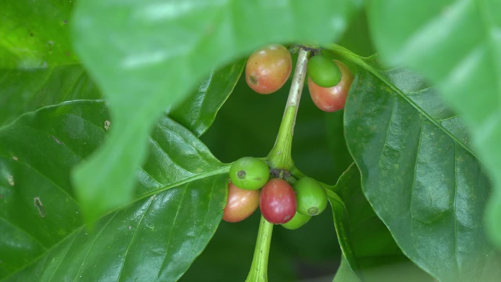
Input: I need the width of the green coffee cherry near column 249, row 173. Answer in a sentence.
Output: I'd estimate 1.2cm.
Input: Tell me the width of the coffee cherry near column 332, row 93 in the real world. Answer in a sentence.
Output: I'd put it at 1.4cm.
Input: how far is it the coffee cherry near column 332, row 93 to the green coffee cherry near column 249, row 173
Tell me briefly.
Output: Straight line: 3.7cm.
Input: What's the distance from my viewpoint to the coffee cherry near column 332, row 93? Answer in a sentence.
Output: It's about 21.0cm away.
